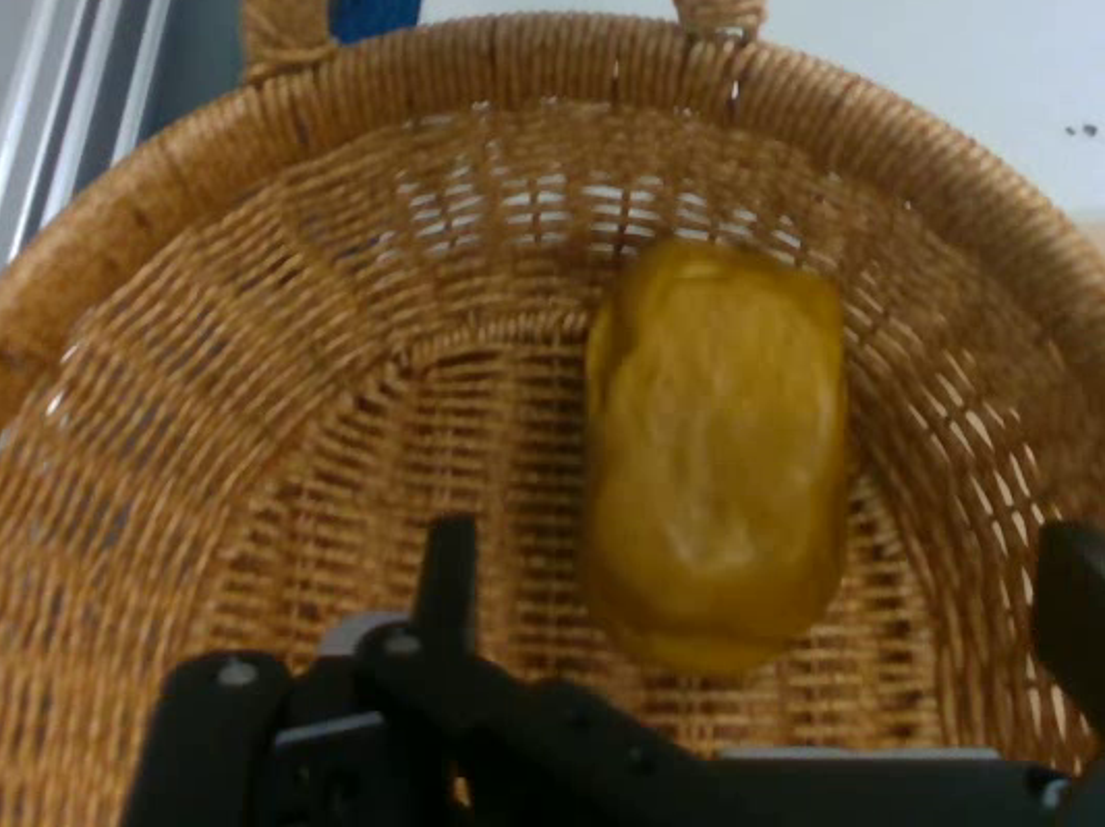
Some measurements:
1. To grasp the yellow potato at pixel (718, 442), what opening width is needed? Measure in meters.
About 0.05 meters
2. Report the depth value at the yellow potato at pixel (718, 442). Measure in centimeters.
About 25 centimeters
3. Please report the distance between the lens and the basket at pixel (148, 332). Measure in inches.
About 11 inches
